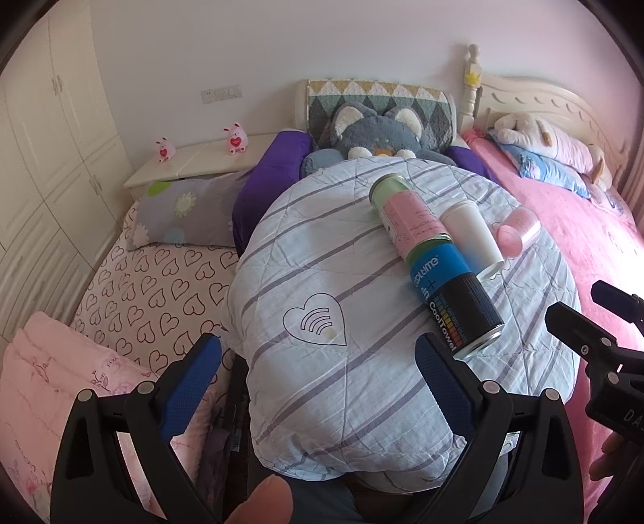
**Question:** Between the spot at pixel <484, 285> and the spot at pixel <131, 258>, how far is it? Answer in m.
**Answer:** 1.319

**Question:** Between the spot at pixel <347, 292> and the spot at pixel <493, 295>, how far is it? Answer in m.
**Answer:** 0.197

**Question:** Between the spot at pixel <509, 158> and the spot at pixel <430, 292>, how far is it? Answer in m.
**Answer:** 1.115

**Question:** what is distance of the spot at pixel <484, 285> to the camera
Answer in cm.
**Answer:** 27.7

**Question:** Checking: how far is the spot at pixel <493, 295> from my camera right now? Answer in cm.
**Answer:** 26.4

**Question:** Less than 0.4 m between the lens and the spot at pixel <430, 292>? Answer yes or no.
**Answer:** Yes.

